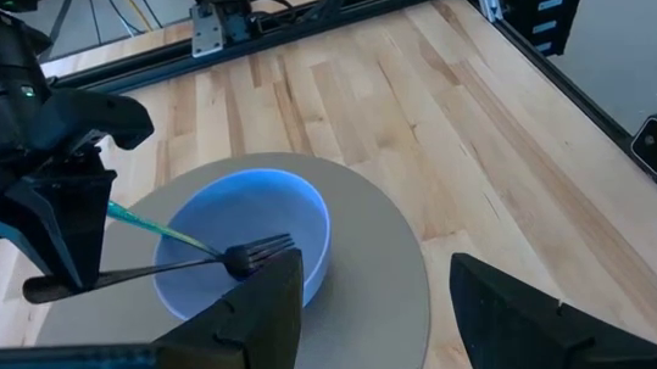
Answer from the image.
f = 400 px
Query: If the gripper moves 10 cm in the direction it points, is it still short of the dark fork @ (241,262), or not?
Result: yes
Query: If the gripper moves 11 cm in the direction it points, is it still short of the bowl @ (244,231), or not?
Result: yes
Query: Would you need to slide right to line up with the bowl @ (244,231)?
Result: no
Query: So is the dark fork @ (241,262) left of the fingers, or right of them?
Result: Relative to my fingers, the dark fork @ (241,262) is on my left.
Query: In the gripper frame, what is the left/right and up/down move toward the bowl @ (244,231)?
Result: The alignment correction needed for the bowl @ (244,231) in the gripper's own frame is 10.9 cm left and 10.6 cm down.
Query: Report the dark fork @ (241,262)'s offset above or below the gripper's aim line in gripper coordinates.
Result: For the arm to point straight at the dark fork @ (241,262), its up/down shift in the gripper's own frame is 12.1 cm down.
